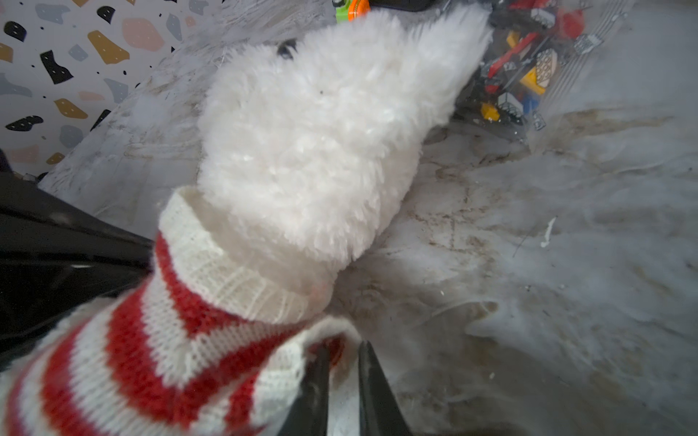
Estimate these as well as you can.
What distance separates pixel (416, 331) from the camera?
Roughly 13.4 centimetres.
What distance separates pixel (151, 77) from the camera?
Roughly 43.8 centimetres.
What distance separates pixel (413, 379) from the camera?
Roughly 12.6 centimetres.
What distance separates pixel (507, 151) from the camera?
Roughly 16.1 centimetres.
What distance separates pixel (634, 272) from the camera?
Roughly 11.5 centimetres.
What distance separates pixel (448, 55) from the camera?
Roughly 9.2 centimetres.
